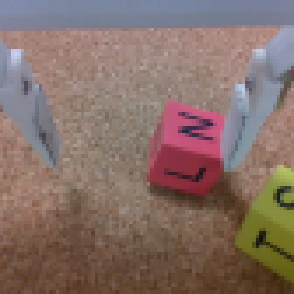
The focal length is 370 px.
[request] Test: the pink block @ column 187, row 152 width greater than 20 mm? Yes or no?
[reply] yes
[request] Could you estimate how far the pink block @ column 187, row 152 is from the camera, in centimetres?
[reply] Approximately 17.9 cm.
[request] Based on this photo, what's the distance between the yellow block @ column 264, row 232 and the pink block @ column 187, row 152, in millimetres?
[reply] ~51 mm
